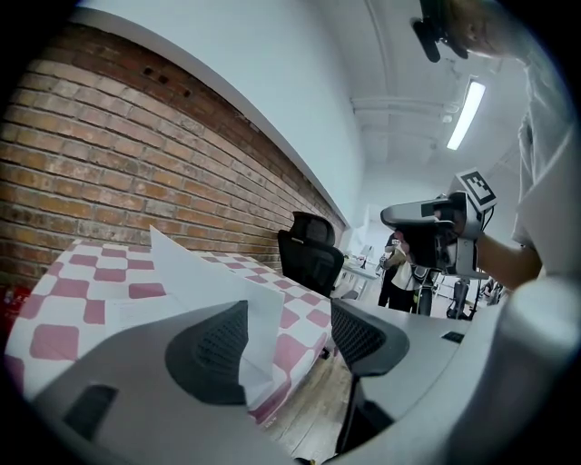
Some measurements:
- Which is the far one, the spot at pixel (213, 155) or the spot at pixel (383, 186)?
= spot at pixel (383, 186)
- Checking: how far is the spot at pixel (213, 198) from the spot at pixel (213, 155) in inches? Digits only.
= 7.6
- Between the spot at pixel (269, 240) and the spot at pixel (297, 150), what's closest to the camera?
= spot at pixel (297, 150)
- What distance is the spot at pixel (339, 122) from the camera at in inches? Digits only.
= 44.3
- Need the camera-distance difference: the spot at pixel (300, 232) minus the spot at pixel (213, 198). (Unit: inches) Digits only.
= 9.2
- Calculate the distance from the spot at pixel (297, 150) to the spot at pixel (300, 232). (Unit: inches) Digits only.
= 19.5
